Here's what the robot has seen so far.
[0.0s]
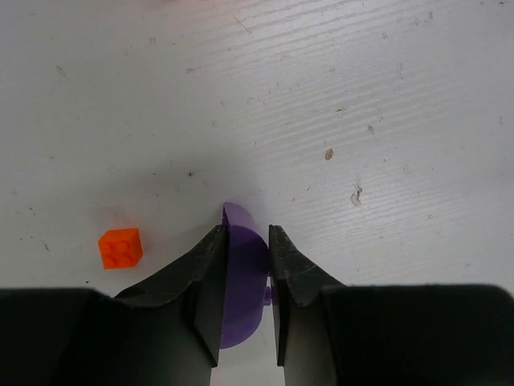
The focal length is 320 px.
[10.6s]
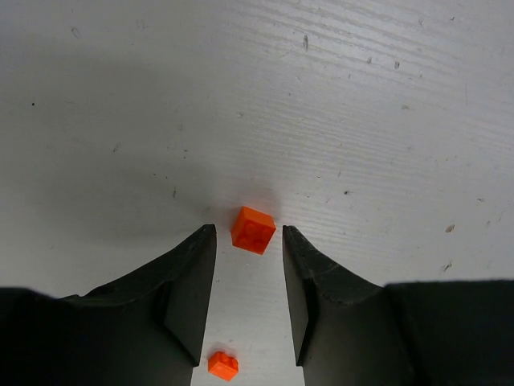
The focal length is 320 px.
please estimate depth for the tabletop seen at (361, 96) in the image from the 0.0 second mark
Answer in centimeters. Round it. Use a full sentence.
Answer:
The estimated depth of the tabletop seen at (361, 96) in the image from the 0.0 second mark from the camera is 15 cm.
